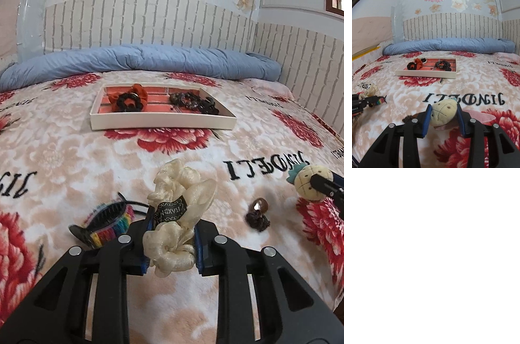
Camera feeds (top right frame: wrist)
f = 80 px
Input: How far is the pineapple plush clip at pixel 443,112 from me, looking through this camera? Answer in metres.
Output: about 0.098 metres
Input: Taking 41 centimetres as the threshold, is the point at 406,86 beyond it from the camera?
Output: no
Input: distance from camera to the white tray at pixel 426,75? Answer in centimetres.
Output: about 37.4 centimetres
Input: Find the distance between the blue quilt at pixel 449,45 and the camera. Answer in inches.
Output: about 33.4 inches
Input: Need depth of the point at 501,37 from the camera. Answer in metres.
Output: about 0.865 metres
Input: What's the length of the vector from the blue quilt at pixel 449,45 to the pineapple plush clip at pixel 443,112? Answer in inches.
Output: about 35.7 inches
